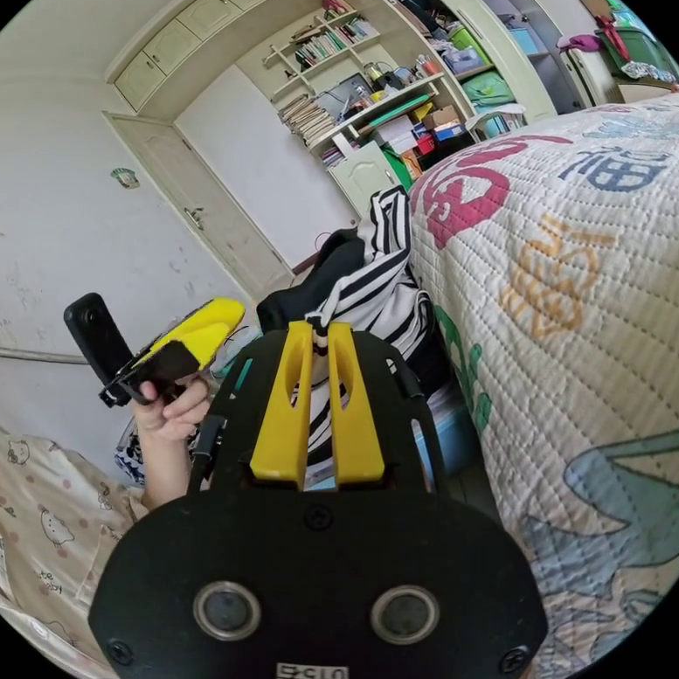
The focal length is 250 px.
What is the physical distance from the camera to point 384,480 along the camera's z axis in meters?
0.062

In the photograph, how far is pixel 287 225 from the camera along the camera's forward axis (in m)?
2.164

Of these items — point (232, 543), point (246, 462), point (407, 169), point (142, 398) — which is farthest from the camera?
point (407, 169)

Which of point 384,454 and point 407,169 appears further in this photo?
point 407,169

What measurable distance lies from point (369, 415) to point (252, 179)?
8.300 feet

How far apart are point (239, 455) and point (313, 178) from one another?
234.9cm

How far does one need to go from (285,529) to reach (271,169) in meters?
2.488

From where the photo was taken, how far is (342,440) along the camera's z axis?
0.069m

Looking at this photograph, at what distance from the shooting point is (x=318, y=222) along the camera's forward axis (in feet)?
6.992

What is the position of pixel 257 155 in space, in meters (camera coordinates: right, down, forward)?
(-0.729, -1.673, 1.803)

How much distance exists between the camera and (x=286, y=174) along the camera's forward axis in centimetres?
189.1

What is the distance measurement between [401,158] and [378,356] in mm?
1995

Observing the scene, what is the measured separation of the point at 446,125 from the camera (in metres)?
1.230

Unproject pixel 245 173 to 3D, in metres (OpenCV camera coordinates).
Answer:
(-0.868, -1.555, 1.896)

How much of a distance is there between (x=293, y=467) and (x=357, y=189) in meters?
1.850

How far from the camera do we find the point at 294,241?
2251mm

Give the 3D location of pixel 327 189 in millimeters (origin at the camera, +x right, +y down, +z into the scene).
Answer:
(-94, -1328, 1950)

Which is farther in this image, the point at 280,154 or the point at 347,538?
the point at 280,154

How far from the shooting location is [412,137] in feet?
4.801

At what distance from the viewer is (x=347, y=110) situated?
4.351 ft

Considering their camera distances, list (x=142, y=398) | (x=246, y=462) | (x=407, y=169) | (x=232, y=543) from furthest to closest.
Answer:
1. (x=407, y=169)
2. (x=142, y=398)
3. (x=246, y=462)
4. (x=232, y=543)

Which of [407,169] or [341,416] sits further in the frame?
[407,169]

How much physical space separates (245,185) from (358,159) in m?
1.162
